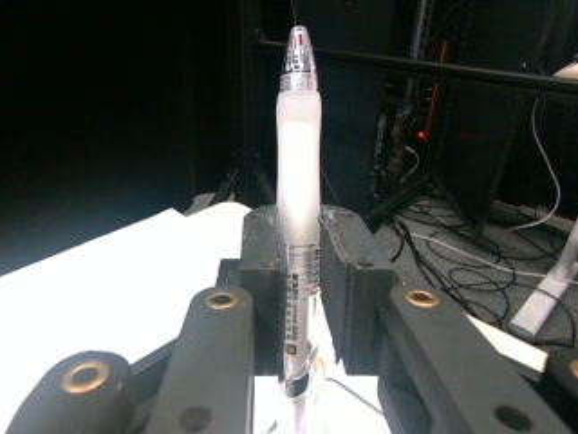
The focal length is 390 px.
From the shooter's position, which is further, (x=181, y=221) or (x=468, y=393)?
(x=181, y=221)

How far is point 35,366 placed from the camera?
0.278 metres

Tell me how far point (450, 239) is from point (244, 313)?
5.741 ft

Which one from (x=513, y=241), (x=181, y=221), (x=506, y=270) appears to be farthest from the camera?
(x=513, y=241)

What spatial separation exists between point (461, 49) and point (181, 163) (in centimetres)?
126.7

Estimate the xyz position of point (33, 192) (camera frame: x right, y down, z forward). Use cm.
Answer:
(-65.2, -6.2, 95.8)

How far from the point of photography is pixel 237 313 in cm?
6.6

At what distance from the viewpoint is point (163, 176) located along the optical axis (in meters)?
1.301

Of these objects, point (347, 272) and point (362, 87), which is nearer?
point (347, 272)

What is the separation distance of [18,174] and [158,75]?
49.6cm

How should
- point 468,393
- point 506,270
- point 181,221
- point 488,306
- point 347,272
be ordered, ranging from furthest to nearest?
1. point 506,270
2. point 488,306
3. point 181,221
4. point 347,272
5. point 468,393

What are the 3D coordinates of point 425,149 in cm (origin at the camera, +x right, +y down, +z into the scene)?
(67.1, -33.5, 198.4)

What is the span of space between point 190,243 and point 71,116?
2.561 ft

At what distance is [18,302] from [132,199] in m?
0.934

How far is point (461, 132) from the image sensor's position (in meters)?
1.735

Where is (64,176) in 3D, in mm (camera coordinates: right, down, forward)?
(-604, -109, 1015)

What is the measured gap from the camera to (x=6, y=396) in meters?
0.255

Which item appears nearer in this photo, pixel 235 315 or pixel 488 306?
pixel 235 315

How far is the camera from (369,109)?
1368 mm

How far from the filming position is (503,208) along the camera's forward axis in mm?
1936

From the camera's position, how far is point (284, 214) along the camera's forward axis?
0.087 meters

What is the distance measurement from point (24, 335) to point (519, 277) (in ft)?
5.125

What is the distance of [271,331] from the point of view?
7.7cm
